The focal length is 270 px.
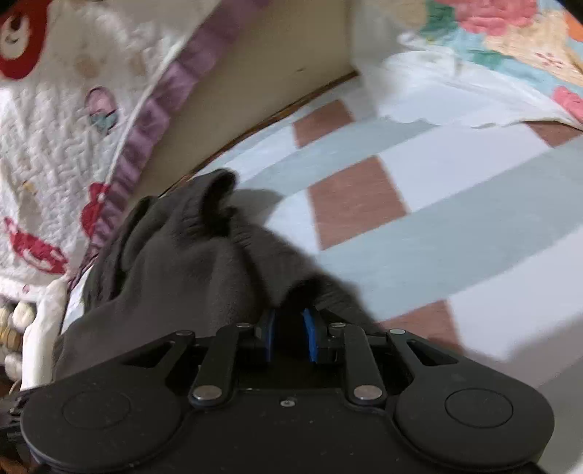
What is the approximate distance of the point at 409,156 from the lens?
0.179 metres

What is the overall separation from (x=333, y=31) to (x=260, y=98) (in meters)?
0.133

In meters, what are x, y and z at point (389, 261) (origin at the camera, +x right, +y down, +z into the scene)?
(0.057, 0.005, 0.147)

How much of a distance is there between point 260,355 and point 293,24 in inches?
13.46

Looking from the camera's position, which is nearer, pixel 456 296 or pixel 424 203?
pixel 456 296

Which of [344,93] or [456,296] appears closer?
[456,296]

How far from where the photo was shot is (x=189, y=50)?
0.821 ft

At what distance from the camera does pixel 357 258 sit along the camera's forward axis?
0.160 metres

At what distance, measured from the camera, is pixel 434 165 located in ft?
0.532

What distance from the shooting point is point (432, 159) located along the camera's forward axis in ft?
0.542

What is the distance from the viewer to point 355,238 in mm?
169

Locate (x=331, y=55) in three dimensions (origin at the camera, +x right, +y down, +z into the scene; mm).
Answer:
(53, -246, 275)

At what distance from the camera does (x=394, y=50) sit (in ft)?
0.788

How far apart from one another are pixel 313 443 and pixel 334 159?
0.219m

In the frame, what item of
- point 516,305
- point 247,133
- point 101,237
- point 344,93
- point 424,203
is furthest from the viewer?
point 101,237

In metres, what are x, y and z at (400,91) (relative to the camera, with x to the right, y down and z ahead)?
(0.112, -0.162, 0.224)

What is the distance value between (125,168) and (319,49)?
0.345m

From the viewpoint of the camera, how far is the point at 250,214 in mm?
247

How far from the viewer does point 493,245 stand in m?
0.114

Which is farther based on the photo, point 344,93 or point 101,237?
point 101,237

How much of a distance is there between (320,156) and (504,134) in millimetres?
162

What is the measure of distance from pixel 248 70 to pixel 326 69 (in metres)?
0.099

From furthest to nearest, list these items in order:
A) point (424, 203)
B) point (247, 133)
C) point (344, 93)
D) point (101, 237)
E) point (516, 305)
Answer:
point (101, 237)
point (247, 133)
point (344, 93)
point (424, 203)
point (516, 305)
